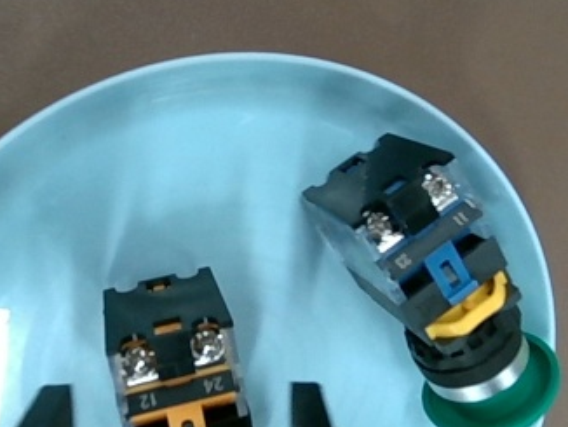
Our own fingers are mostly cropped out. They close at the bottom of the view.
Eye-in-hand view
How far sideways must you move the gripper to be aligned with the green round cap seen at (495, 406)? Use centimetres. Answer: right 8.1 centimetres
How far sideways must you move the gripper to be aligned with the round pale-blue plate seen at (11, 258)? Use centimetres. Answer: left 4.4 centimetres
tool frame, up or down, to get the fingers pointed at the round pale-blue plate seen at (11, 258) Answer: up
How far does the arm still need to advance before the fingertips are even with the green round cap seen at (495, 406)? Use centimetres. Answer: about 1.2 centimetres
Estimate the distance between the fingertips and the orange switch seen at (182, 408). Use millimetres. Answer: about 15 millimetres
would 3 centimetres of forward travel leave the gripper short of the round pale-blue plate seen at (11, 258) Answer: no
